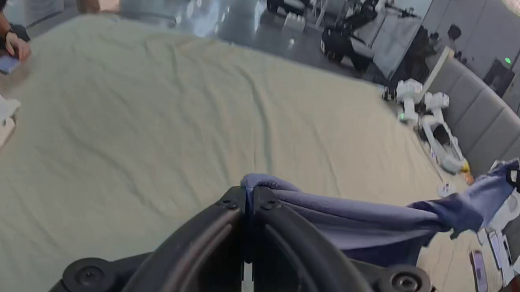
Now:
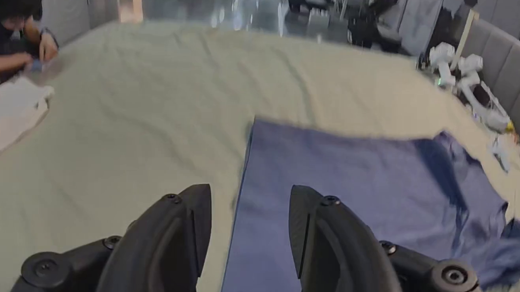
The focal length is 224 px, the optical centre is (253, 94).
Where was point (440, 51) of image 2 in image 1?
[408, 86]
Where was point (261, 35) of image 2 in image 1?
[232, 49]
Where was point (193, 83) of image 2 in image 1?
[156, 108]
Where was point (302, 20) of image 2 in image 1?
[278, 21]
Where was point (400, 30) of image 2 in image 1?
[373, 46]
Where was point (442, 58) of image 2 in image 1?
[409, 94]
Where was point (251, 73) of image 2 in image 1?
[215, 99]
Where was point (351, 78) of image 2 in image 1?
[314, 109]
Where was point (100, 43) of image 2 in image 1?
[68, 43]
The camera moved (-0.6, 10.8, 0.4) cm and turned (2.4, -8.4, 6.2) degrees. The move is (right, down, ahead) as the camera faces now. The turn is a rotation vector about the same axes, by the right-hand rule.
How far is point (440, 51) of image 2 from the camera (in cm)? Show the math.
Match in image 1: (408, 86)
Lens distortion: too large to triangulate
Estimated depth ≈ 77.6 cm
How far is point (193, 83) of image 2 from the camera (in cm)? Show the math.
Match in image 1: (156, 108)
Lens distortion: too large to triangulate
Estimated depth ≈ 55.3 cm
